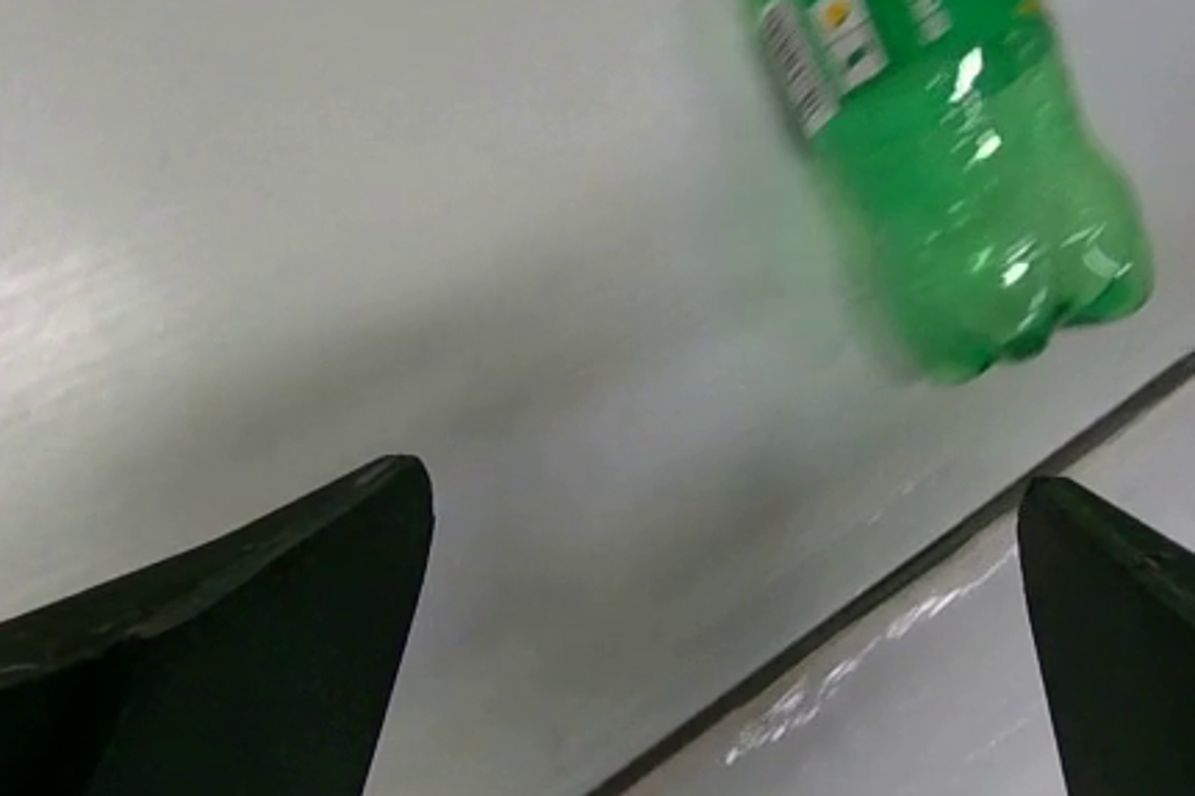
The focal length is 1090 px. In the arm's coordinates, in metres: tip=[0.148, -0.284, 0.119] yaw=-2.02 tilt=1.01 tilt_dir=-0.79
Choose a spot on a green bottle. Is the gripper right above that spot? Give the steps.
Green bottle: at (902, 15)
Going straight down, the gripper lands at: (510, 461)
Offset right in the picture ≈ 0.067 m
Offset up in the picture ≈ 0.097 m
Picture right, in the arm's axes = (cos(yaw), sin(yaw)) = (cos(-2.02), sin(-2.02)) = (-0.434, -0.901)
Picture up, in the arm's axes = (-sin(yaw), cos(yaw)) = (0.901, -0.434)
Move = offset right × picture right + offset up × picture up = 0.067 × (-0.434, -0.901) + 0.097 × (0.901, -0.434) = (0.058, -0.102) m
Goal = tip + move = (0.148, -0.284) + (0.058, -0.102) = (0.206, -0.386) m
Distance to move = √(0.058² + (-0.102)²) = 0.117 m
Lined up (within 0.02 m)? 0.117 ≥ 0.02, so no
